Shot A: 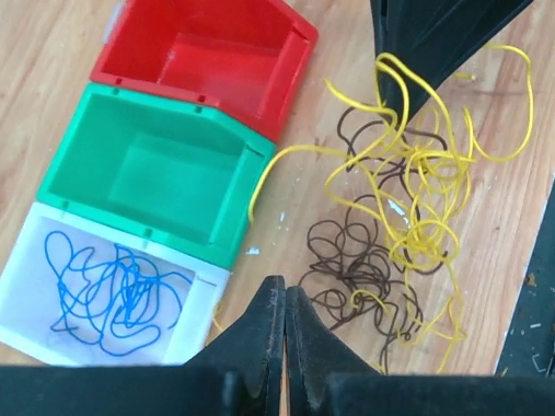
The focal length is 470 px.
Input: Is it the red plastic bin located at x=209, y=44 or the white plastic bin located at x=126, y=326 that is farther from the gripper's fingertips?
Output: the red plastic bin
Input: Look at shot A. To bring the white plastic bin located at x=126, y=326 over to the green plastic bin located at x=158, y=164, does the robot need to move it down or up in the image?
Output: up
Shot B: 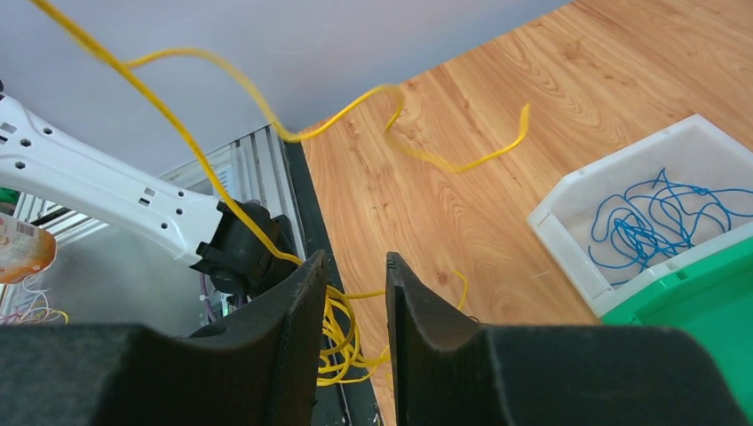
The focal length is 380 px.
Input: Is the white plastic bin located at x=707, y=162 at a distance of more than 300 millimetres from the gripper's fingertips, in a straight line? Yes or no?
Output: yes
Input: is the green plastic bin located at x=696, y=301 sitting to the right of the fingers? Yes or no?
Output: yes
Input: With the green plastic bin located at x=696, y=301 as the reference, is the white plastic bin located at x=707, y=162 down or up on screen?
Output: up
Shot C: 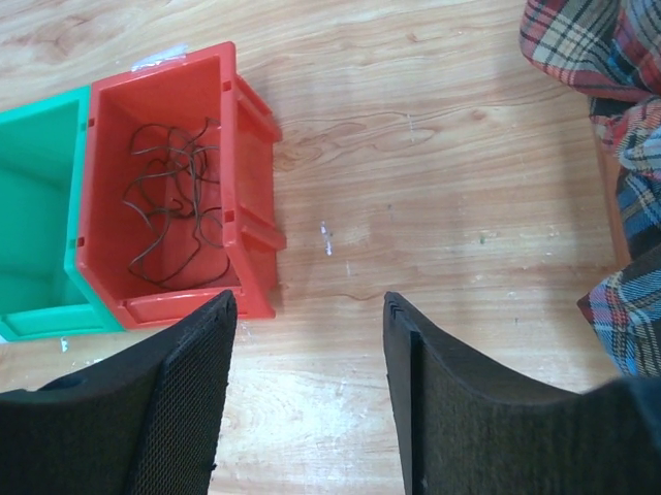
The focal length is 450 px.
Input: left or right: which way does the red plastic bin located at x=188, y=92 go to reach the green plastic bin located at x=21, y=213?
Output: left
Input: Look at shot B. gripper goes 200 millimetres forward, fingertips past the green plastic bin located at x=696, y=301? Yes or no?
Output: yes
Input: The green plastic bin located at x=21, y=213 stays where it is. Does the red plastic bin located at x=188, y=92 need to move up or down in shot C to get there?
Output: down
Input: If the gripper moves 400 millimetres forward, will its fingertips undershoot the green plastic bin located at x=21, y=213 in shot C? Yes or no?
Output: no
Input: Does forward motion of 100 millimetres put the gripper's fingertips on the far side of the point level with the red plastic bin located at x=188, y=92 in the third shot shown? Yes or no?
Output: no
